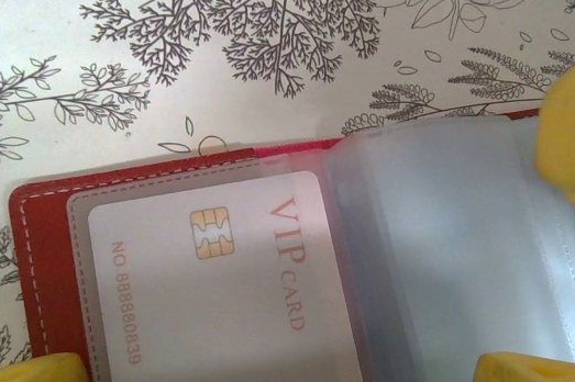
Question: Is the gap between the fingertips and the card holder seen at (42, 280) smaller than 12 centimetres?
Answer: Yes.

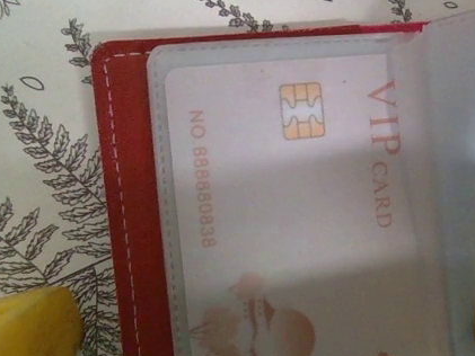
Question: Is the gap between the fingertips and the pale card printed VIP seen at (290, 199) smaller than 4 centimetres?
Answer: Yes.

